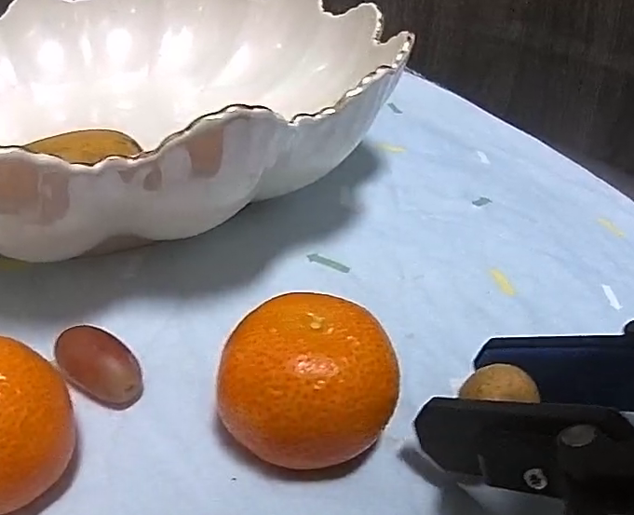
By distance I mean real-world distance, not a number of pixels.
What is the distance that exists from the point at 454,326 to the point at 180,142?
0.105m

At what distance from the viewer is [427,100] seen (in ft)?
1.146

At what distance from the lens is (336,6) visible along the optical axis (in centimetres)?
48.3

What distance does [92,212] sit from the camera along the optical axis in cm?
15.1

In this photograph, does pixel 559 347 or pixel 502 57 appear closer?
pixel 559 347

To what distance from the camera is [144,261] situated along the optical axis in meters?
0.200

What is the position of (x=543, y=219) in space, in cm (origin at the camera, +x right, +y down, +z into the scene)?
(10.5, -2.2, 25.3)

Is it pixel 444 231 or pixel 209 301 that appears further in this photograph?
pixel 444 231

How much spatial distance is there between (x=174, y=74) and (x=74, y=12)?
3.34 inches

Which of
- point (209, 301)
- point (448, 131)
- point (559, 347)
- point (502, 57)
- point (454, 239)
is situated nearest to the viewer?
point (559, 347)

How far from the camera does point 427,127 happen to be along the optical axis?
32.2 centimetres

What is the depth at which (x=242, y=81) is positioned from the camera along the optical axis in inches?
12.70

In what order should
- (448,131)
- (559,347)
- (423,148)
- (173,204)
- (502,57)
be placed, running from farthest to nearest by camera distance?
(502,57) → (448,131) → (423,148) → (173,204) → (559,347)

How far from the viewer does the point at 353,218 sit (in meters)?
0.235

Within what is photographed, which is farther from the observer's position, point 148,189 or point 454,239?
point 454,239

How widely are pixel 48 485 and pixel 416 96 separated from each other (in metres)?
0.312

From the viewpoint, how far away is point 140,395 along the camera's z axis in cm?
15.0

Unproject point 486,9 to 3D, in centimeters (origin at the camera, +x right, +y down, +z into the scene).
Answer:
(14.4, -21.1, 43.4)

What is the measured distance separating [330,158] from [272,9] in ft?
0.579

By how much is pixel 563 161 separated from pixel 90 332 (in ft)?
0.865

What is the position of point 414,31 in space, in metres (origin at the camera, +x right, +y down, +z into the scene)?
(0.089, -0.199, 0.469)

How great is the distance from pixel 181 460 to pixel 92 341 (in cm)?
4.3

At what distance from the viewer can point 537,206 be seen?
262 millimetres
